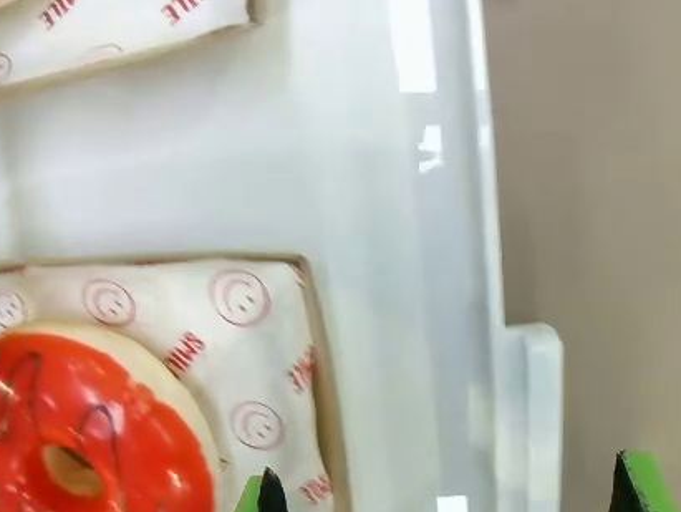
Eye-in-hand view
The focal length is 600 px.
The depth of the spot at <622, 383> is 0.177 meters.
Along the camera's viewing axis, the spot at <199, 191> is 0.167 meters out.
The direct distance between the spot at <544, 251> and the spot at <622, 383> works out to 0.053 meters.
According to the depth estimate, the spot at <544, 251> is 0.169 meters from the camera.
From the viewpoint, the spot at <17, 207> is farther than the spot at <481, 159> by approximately 0.027 meters.
